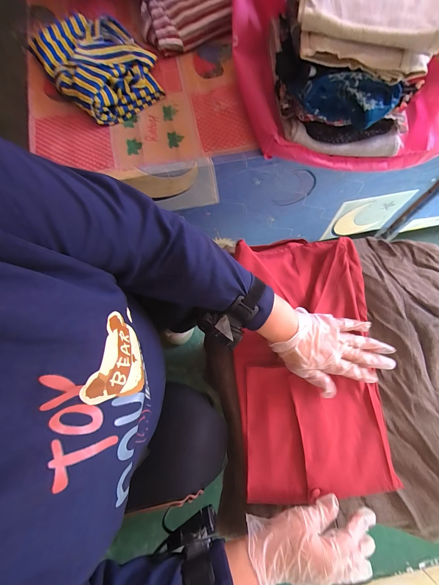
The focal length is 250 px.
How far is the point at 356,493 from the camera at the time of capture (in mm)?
342

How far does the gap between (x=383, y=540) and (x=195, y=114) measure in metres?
1.248

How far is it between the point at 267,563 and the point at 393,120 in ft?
2.299

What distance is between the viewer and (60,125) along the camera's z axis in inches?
21.65

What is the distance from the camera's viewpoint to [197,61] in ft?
1.926

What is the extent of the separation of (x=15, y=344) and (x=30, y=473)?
0.094m

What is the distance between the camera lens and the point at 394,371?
0.408 metres

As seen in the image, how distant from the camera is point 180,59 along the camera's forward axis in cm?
58.9

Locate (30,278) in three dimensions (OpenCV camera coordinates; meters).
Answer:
(-0.134, -0.008, 0.190)

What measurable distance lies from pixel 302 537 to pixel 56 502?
0.958 ft

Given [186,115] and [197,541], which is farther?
[186,115]

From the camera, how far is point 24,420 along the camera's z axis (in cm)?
18.2

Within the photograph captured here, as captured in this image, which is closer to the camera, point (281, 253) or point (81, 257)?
point (81, 257)

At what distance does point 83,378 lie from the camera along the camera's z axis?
0.691 ft

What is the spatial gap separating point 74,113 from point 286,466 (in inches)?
29.85

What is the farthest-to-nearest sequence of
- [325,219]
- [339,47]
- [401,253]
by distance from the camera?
[325,219], [401,253], [339,47]

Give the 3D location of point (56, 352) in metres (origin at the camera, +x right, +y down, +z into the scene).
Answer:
(-0.124, 0.049, 0.195)

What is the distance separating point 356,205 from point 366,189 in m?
0.069

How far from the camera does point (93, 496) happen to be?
0.201 m

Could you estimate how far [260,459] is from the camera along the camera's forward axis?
36.4 centimetres

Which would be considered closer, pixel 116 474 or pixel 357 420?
pixel 116 474

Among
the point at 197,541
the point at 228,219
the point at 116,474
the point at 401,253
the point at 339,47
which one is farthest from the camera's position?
the point at 228,219

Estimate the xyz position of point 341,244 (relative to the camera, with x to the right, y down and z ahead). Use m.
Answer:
(0.243, -0.090, 0.476)
